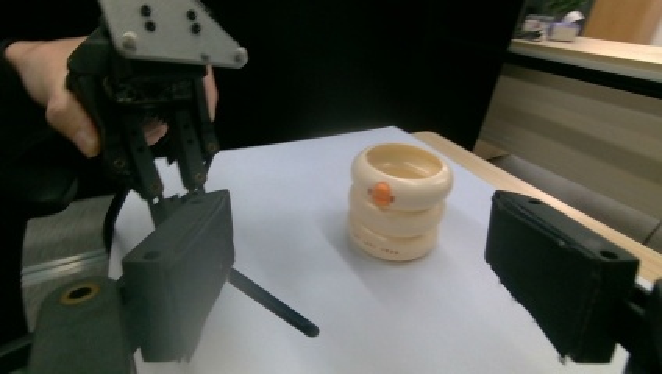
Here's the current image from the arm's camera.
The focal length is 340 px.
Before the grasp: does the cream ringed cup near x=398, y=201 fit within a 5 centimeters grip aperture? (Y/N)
N
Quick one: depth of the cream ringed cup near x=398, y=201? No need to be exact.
~31 centimeters
